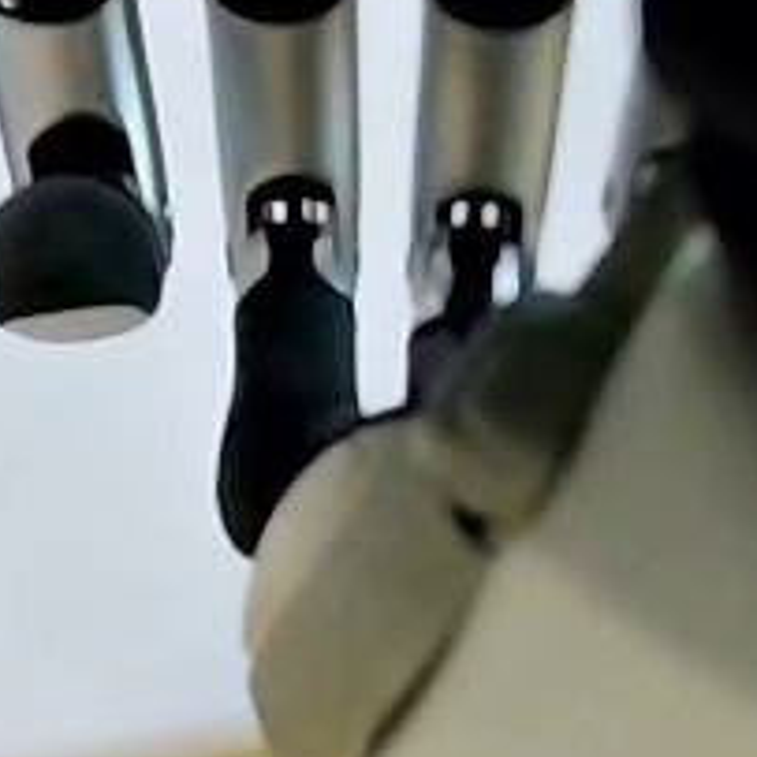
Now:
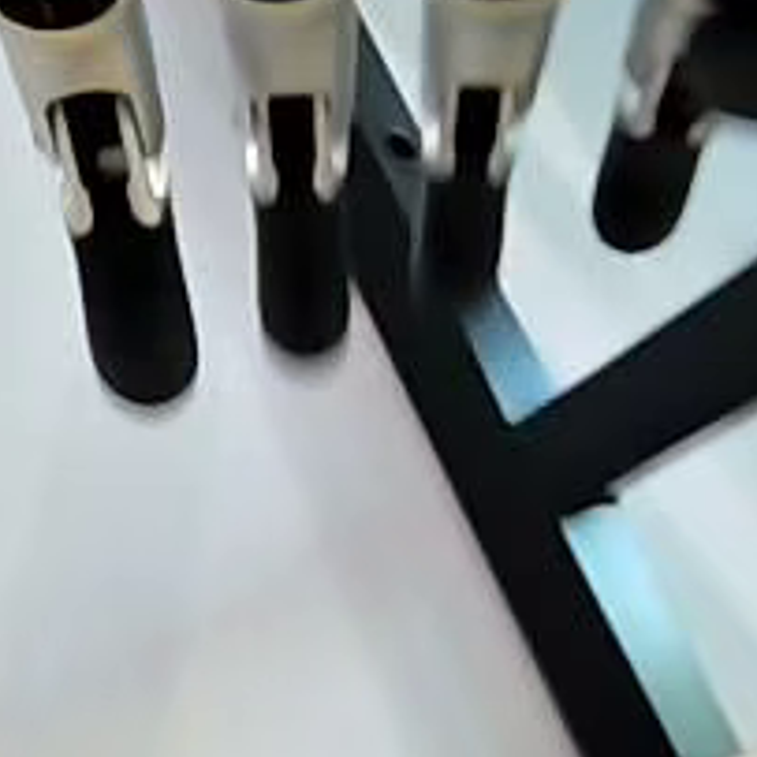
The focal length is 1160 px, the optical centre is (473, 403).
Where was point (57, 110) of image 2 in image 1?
on the gripper
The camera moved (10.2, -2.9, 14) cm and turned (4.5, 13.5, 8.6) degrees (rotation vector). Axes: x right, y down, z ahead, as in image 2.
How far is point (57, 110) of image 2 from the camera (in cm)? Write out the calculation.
Same point in image 1: it moves with the camera, so can't triangulate
Depth by eye ≈ 14.3 cm
